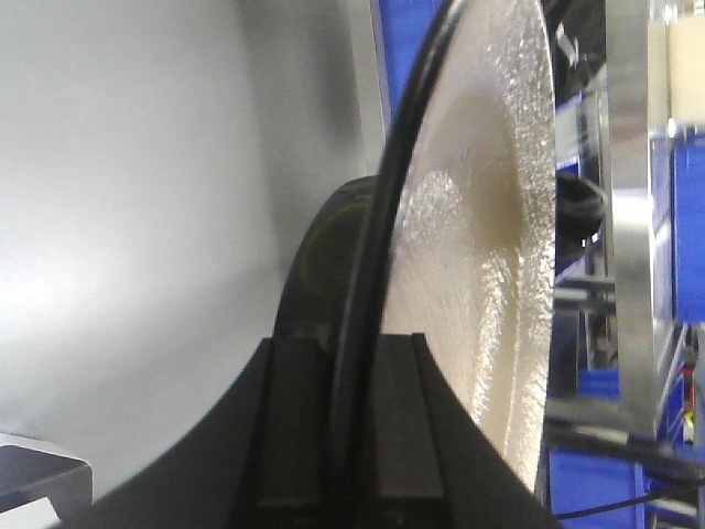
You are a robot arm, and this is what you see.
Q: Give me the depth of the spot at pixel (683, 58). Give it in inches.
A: 84.6 in.
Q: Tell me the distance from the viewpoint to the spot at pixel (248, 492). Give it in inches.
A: 2.7 in.
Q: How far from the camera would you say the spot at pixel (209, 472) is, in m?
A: 0.069 m.
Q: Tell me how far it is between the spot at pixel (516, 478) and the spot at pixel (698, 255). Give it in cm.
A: 269.2 cm.
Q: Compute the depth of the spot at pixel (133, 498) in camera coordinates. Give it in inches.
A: 2.5 in.
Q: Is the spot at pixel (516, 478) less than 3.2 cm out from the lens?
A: No.
